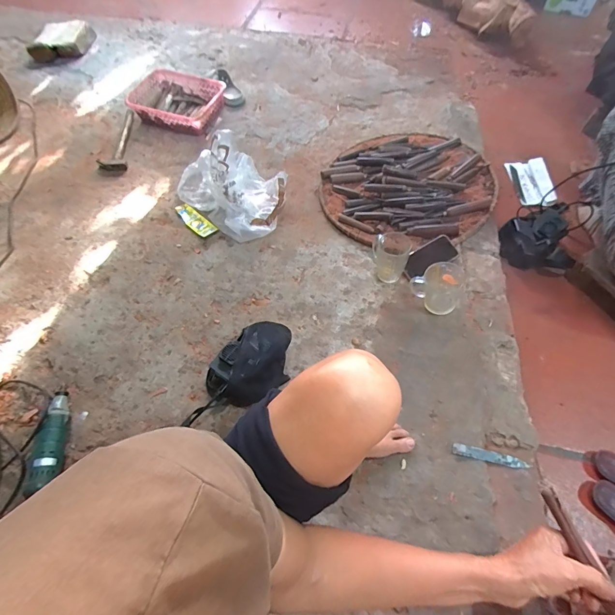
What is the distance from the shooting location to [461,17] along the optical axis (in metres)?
1.57

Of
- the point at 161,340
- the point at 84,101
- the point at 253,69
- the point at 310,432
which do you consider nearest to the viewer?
the point at 310,432

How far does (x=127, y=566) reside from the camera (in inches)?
5.79

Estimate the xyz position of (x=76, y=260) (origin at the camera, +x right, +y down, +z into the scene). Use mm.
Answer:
(-606, -122, 913)

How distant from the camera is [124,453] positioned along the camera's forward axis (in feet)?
0.59

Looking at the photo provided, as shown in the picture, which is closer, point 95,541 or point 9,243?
point 95,541

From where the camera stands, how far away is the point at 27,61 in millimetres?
1307

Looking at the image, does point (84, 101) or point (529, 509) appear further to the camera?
point (84, 101)

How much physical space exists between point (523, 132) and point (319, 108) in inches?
28.82

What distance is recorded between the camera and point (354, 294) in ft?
2.88

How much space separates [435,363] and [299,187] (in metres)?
0.68

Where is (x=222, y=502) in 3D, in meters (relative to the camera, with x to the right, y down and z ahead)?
(-0.045, 0.103, 0.183)

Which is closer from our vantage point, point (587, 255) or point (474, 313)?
point (474, 313)

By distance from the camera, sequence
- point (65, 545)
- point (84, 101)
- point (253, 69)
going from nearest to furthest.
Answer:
point (65, 545) → point (84, 101) → point (253, 69)

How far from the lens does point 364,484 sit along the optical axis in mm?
654

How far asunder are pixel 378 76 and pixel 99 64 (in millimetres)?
1106

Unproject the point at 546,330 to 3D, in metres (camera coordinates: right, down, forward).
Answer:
(0.603, 0.058, 0.882)

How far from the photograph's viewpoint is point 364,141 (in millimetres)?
1154

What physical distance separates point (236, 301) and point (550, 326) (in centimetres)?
79.7

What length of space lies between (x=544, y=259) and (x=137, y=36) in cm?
181.1

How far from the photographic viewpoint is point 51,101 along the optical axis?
124.8 centimetres

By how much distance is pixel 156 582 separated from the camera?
15.1 centimetres

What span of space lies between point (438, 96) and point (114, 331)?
1357mm
